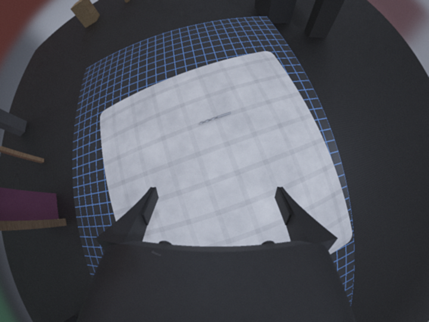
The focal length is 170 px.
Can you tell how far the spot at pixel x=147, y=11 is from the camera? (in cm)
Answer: 146.7
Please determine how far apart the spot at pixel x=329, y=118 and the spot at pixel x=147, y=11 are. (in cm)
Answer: 242.0
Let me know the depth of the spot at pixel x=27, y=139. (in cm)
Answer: 129.8
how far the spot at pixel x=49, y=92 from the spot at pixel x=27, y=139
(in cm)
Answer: 73.5
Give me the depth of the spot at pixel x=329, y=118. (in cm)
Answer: 100.8
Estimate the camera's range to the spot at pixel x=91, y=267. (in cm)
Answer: 24.4
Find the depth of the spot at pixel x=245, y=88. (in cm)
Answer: 28.4
